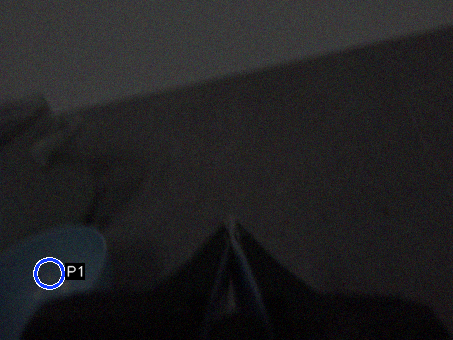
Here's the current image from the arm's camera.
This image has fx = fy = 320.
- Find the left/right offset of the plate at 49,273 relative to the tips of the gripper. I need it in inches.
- Left 6.5 inches.
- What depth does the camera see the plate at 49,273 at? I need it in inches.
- 11.4 inches.
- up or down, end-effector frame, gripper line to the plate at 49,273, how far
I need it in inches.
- Down 4.7 inches.
